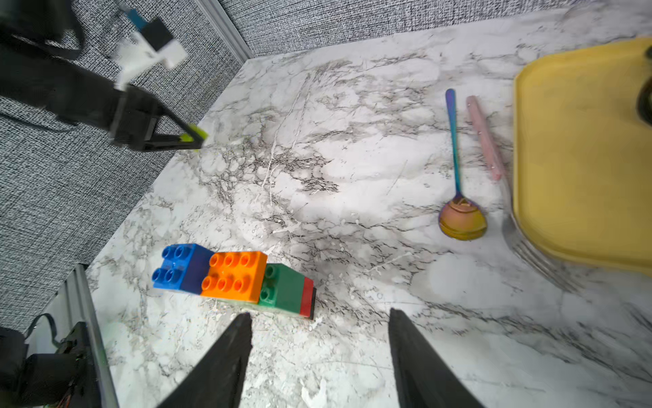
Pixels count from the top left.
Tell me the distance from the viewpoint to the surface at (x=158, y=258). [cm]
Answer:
45.3 cm.
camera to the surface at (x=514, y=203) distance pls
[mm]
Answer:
206 mm.
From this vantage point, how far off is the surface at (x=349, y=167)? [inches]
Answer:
13.2 in.
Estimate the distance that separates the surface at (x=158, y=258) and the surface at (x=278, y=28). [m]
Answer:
0.608 m.
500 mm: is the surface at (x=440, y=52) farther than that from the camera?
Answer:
No.
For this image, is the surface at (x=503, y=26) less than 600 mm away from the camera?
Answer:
Yes.
